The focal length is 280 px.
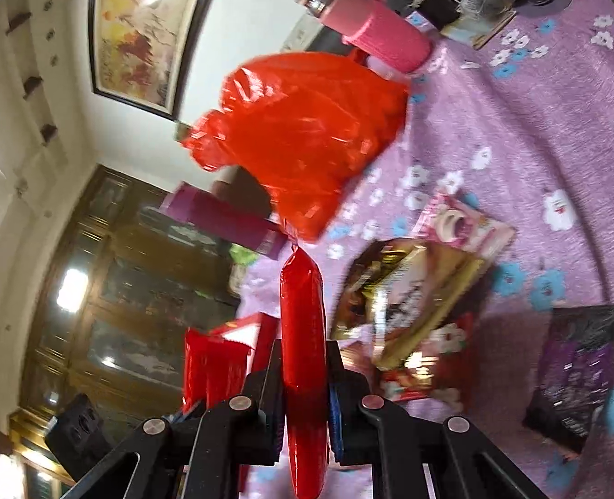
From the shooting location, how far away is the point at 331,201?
35.8 centimetres

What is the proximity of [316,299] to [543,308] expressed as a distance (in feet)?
0.377

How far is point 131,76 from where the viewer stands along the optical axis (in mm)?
1730

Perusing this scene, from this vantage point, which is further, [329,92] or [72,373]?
[72,373]

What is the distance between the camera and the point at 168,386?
2649 mm

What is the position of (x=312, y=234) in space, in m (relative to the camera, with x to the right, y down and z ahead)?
(0.008, -0.020, 0.381)

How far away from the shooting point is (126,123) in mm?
2275

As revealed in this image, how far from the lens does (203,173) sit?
116.80 inches

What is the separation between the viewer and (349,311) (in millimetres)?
195

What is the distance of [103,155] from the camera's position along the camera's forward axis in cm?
285.6

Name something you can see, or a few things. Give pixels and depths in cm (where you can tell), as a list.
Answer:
- dark purple packet (576, 364)
- pink packet (461, 223): 15.3 cm

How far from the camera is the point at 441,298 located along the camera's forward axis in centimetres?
14.2

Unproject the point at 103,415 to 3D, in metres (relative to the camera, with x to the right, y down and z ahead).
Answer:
(-2.303, 1.809, 2.158)

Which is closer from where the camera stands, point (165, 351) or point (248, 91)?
point (248, 91)

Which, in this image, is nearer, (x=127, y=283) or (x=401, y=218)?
(x=401, y=218)

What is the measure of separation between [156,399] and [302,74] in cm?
337.3

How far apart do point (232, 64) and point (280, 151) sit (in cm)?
181.0

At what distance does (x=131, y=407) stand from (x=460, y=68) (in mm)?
3574
